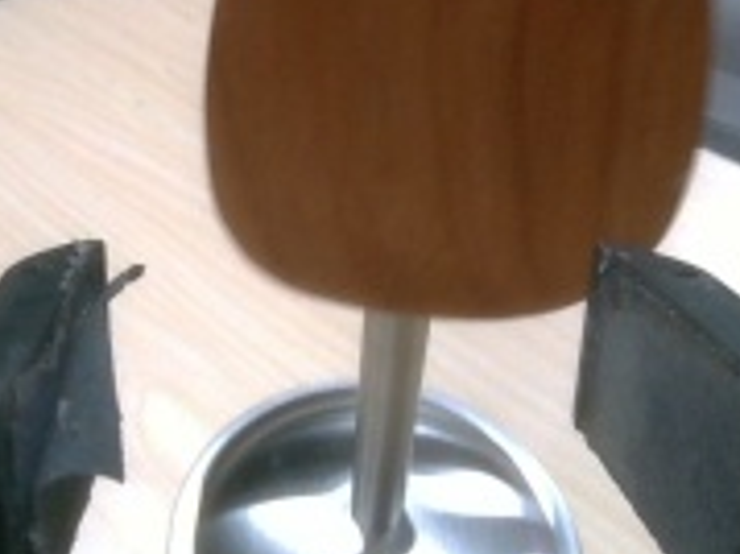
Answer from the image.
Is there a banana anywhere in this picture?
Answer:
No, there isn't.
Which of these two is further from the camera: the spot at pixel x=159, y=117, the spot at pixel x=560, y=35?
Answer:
The spot at pixel x=159, y=117.
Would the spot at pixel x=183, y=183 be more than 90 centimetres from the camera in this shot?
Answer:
No.
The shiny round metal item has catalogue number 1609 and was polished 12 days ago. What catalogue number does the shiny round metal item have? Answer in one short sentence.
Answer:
Its catalogue number is 1609.
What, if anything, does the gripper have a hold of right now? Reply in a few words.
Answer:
Nothing, it seems.
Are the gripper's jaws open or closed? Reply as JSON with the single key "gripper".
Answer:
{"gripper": "open"}
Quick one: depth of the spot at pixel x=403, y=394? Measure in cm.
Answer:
29.4 centimetres.
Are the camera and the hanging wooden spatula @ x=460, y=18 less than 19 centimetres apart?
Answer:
Yes.
